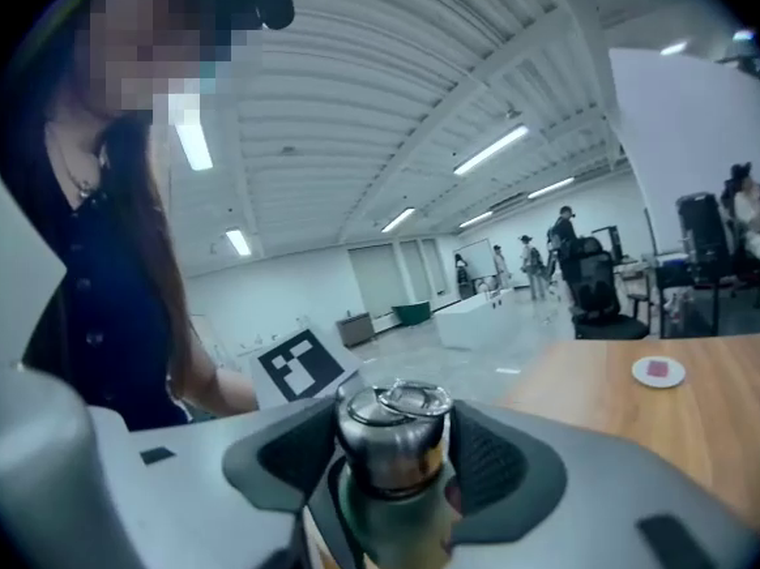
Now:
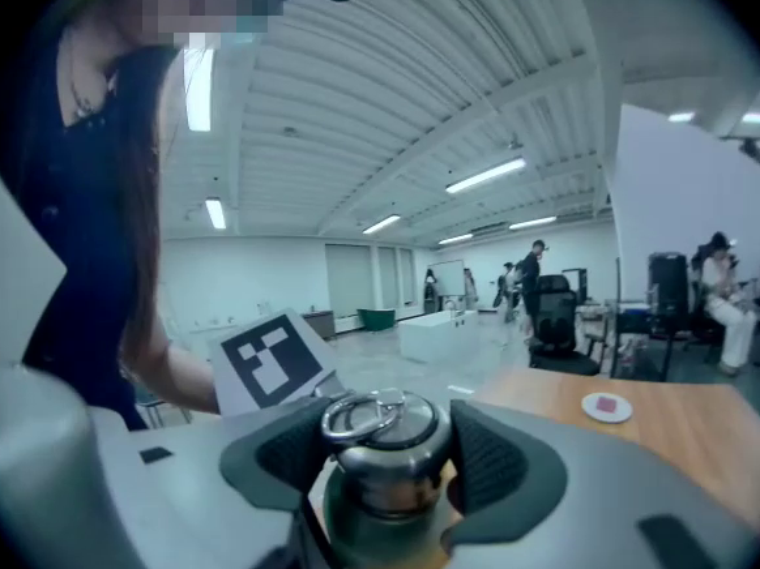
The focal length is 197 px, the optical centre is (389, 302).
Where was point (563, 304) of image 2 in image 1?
[600, 267]
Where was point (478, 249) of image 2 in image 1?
[502, 225]
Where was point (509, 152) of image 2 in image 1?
[509, 121]
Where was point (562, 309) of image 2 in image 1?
[599, 272]
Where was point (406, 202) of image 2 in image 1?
[418, 193]
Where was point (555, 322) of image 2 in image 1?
[595, 287]
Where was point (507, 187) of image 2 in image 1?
[517, 154]
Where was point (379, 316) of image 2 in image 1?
[414, 310]
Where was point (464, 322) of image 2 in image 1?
[501, 302]
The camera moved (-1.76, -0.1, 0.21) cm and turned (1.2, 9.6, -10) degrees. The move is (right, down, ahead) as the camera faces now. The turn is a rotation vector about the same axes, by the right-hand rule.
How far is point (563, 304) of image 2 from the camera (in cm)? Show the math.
Same point in image 1: (600, 267)
Lens distortion: too large to triangulate
Depth by eye ≈ 149.6 cm
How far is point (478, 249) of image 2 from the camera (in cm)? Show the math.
Same point in image 1: (502, 225)
Lens distortion: too large to triangulate
Depth by eye ≈ 495.0 cm
